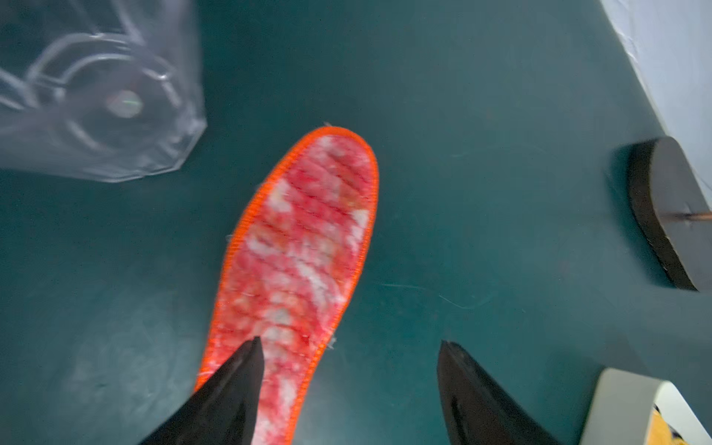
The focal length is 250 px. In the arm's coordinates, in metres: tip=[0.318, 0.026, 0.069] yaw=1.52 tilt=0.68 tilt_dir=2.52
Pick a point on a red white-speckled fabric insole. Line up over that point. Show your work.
Red white-speckled fabric insole: at (295, 255)
Spot straight below the gripper: (319, 320)
Gap right in the image: about -0.014 m
Gap up in the image: about 0.033 m
Image right, in the arm's axes = (cos(yaw), sin(yaw)) = (cos(1.52), sin(1.52)) = (0.051, 0.999)
Image up, in the arm's axes = (-sin(yaw), cos(yaw)) = (-0.999, 0.051)
Move = gap right * image right + gap up * image up = -0.014 * (0.051, 0.999) + 0.033 * (-0.999, 0.051) = (-0.034, -0.012) m
Target = tip + move = (0.318, 0.026) + (-0.034, -0.012) = (0.284, 0.014) m
Distance to move = sqrt((-0.034)^2 + (-0.012)^2) = 0.036 m
Already lined up (within 0.02 m)? 0.036 >= 0.02, so no
